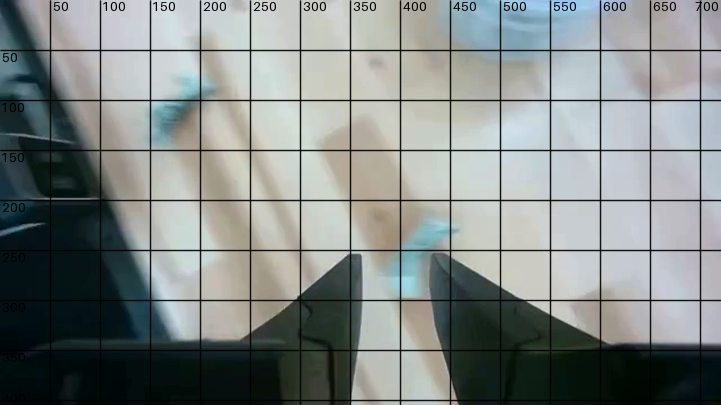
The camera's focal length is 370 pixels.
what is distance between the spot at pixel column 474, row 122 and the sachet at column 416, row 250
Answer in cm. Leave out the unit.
8.3
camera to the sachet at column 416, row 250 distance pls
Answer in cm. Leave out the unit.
21.5
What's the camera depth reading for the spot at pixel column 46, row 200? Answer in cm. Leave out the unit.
20.3
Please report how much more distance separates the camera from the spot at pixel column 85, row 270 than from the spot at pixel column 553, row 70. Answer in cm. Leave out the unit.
3.8
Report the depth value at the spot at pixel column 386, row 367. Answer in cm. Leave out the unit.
22.1
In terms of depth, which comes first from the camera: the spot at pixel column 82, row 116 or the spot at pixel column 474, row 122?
spot at pixel column 474, row 122
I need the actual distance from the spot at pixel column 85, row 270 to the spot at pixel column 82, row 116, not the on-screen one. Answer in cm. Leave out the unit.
10.6
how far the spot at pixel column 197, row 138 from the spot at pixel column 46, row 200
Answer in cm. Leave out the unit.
8.8
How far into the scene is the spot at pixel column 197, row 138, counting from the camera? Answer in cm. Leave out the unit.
23.9
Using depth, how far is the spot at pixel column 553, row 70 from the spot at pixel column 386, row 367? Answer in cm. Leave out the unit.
20.0
